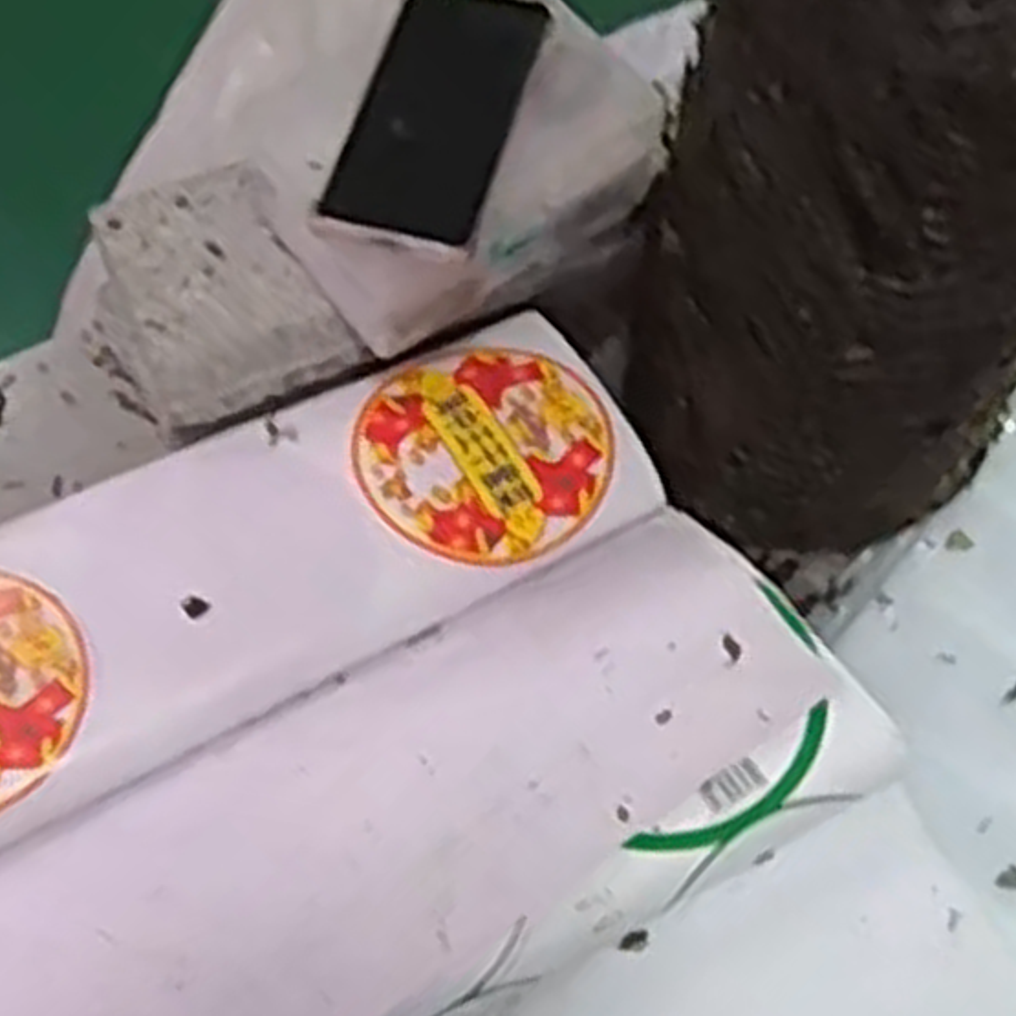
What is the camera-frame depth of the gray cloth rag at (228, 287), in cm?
77.6
